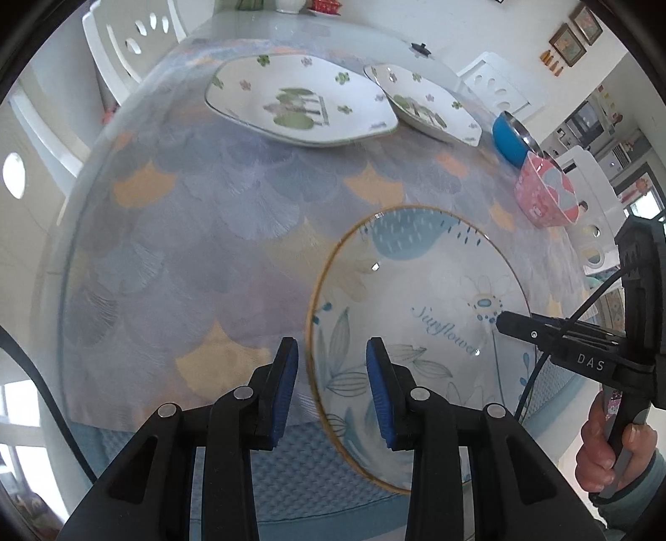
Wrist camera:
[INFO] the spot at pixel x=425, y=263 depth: 18.2 centimeters
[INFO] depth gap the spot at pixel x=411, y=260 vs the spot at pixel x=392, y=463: 6.8 centimeters
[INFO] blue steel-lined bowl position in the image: x=510, y=138
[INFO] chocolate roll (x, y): Not in the image
